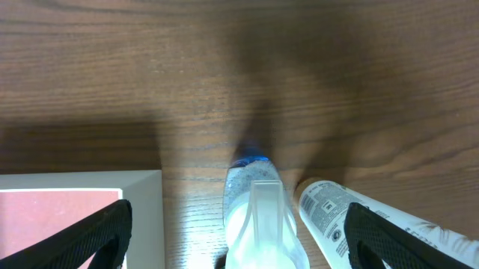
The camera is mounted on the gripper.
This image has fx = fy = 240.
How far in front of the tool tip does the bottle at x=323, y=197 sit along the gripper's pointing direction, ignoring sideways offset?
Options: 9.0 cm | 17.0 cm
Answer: 9.0 cm
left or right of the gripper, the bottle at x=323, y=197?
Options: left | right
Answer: right
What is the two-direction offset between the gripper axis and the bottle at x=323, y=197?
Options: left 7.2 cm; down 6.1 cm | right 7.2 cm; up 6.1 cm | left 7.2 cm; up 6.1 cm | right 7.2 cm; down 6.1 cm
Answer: right 7.2 cm; down 6.1 cm
